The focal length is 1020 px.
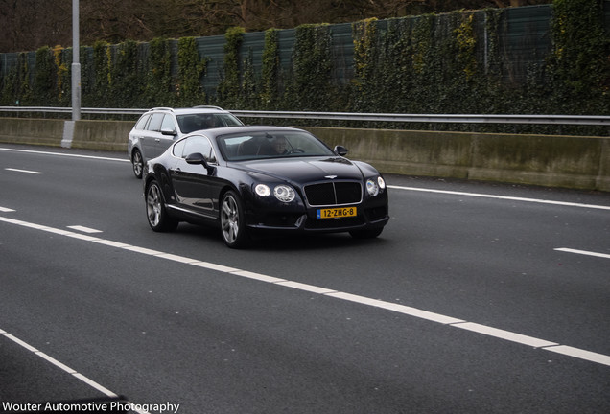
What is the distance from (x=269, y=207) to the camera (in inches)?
437

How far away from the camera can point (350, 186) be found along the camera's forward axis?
37.3 feet

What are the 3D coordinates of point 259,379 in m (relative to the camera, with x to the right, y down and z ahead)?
(-0.27, 1.02, 6.00)

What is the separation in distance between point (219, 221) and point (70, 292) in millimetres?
3160

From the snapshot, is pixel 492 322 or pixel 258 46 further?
pixel 258 46

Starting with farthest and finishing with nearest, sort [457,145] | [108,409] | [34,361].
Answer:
[457,145] → [34,361] → [108,409]

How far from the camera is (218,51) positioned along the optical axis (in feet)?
128

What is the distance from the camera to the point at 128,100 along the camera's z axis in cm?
4459

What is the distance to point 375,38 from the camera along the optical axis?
31844mm

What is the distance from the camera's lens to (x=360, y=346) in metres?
6.77

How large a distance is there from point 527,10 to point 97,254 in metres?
18.6

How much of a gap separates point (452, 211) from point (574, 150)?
3.89 meters

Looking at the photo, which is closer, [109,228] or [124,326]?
[124,326]

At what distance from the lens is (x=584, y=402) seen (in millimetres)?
5355

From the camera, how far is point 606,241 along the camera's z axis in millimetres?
11555

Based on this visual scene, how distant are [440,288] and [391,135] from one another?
13114 millimetres

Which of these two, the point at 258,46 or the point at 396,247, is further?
the point at 258,46

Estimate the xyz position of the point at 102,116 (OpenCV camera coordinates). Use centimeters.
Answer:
(-928, -415, 4672)

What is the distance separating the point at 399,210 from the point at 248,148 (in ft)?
11.5

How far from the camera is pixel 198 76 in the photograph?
39875 millimetres

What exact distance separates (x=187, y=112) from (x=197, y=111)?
0.67ft

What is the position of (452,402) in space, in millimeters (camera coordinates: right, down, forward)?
(784, 1044, 5434)

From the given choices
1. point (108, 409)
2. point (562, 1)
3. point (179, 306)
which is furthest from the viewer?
point (562, 1)
